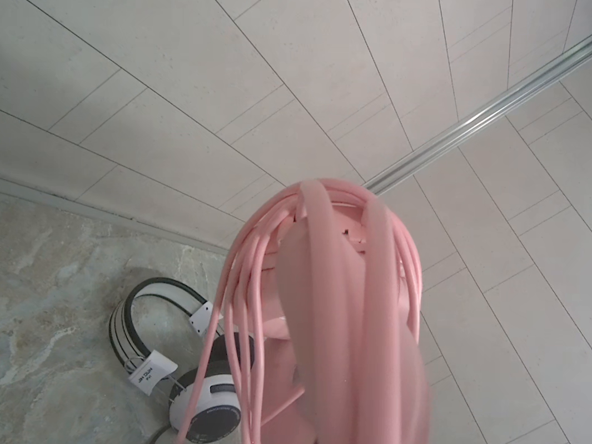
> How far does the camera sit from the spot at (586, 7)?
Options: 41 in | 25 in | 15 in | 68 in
25 in
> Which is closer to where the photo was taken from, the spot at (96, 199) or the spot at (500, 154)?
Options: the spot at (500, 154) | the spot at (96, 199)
the spot at (96, 199)
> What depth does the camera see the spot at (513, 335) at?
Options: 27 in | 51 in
27 in
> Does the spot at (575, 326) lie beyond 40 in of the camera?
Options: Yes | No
No
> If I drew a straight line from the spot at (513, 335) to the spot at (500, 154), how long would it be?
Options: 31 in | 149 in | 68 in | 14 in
14 in
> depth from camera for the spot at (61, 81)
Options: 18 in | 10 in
18 in
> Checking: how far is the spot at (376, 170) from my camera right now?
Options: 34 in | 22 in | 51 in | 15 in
34 in
